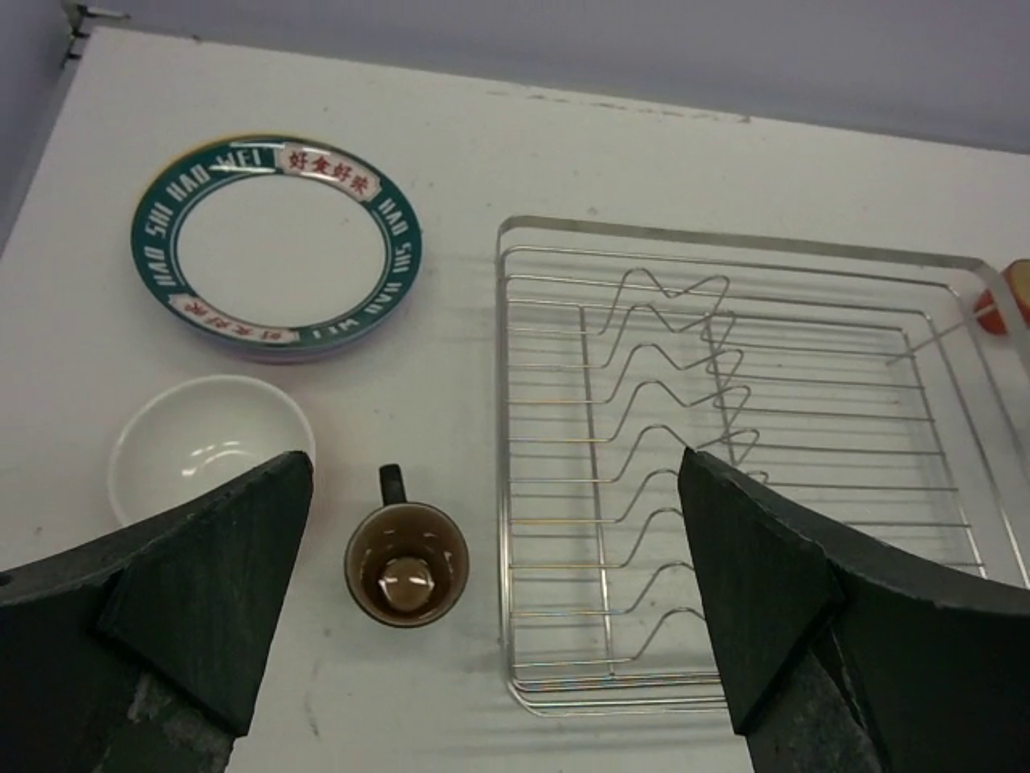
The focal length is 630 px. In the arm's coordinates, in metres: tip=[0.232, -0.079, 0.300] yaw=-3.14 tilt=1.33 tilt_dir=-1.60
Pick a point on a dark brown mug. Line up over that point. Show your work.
Dark brown mug: at (406, 562)
Going straight down, the gripper lands at: (439, 641)
Error right in the image ≈ -0.025 m
Error up in the image ≈ 0.047 m
Image right, in the arm's axes = (cos(yaw), sin(yaw)) = (cos(-3.14), sin(-3.14)) = (-1.000, -0.002)
Image up, in the arm's axes = (-sin(yaw), cos(yaw)) = (0.002, -1.000)
Move = error right * image right + error up * image up = -0.025 * (-1.000, -0.002) + 0.047 * (0.002, -1.000) = (0.025, -0.047) m
Goal = tip + move = (0.232, -0.079) + (0.025, -0.047) = (0.257, -0.126) m
Distance to move = sqrt(0.025^2 + (-0.047)^2) = 0.053 m
Lined up before the move (within 0.02 m)? 0.053 >= 0.02, so no
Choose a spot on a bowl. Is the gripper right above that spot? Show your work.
Bowl: at (213, 427)
Going straight down, the gripper lands at: (439, 641)
Error right in the image ≈ -0.157 m
Error up in the image ≈ 0.124 m
Image right, in the arm's axes = (cos(yaw), sin(yaw)) = (cos(-3.14), sin(-3.14)) = (-1.000, -0.002)
Image up, in the arm's axes = (-sin(yaw), cos(yaw)) = (0.002, -1.000)
Move = error right * image right + error up * image up = -0.157 * (-1.000, -0.002) + 0.124 * (0.002, -1.000) = (0.157, -0.124) m
Goal = tip + move = (0.232, -0.079) + (0.157, -0.124) = (0.389, -0.203) m
Distance to move = sqrt(0.157^2 + (-0.124)^2) = 0.200 m
Lined up (within 0.02 m)? 0.200 >= 0.02, so no
